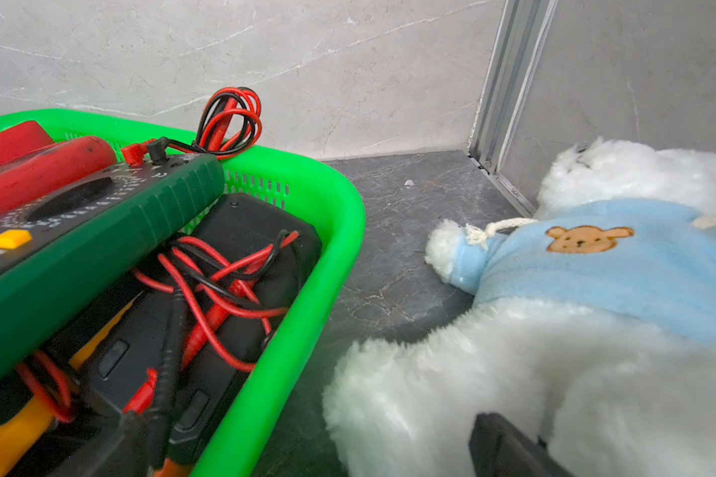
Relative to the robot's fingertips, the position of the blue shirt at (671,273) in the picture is higher.
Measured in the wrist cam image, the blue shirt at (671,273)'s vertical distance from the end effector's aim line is 0.3 centimeters up.
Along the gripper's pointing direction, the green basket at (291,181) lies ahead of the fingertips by 16.6 centimeters.
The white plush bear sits 15.0 centimeters from the gripper's fingertips.
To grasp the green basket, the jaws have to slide left.
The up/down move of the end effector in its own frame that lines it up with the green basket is 1.2 centimeters up.
